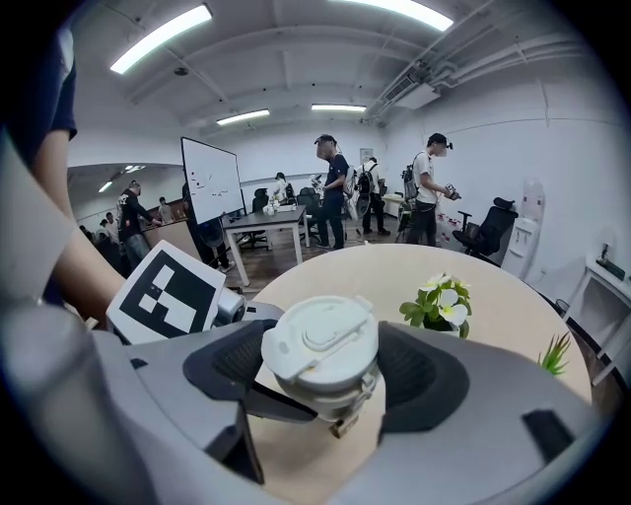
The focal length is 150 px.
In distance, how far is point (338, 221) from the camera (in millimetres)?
2130

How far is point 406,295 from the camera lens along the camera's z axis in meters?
0.371

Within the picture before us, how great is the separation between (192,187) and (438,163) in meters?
3.749

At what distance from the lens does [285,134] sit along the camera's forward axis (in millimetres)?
3256

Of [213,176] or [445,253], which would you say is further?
[213,176]

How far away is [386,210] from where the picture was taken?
385.0 centimetres

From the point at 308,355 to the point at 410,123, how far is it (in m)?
4.321

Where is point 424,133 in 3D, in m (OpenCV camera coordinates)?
(2.181, -2.394, 2.215)

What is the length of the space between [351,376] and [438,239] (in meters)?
3.194

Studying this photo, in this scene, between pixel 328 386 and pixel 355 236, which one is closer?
pixel 328 386

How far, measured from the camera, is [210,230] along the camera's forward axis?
1.585 m

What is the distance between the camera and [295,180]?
375.0 centimetres

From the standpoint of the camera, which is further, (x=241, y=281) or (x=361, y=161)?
(x=361, y=161)

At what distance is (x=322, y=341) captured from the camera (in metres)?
0.082

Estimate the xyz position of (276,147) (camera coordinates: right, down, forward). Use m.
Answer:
(-1.089, -2.666, 3.367)

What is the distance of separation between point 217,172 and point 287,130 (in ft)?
9.167

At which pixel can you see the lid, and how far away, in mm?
(320,344), 81 mm

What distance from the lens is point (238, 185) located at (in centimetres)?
200.5
